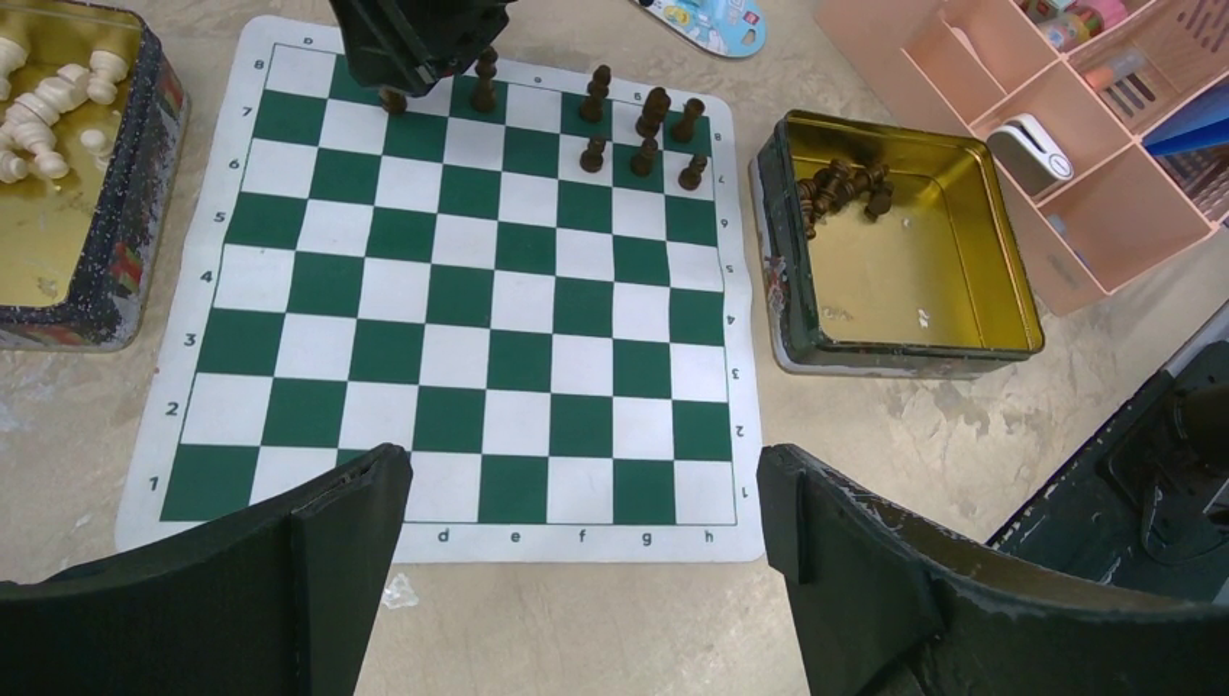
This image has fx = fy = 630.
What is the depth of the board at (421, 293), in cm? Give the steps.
Actual span ≈ 33.4 cm
Edge pixels: (177, 282), (749, 309)
Apparent span = √((749 − 177)² + (309 − 282)²) = 573 px
Depth = focal length × actual span ÷ apparent span = 630 × 33.4 ÷ 573 = 36.7 cm
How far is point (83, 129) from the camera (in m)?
0.339
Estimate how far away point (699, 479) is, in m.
0.369
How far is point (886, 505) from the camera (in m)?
0.104
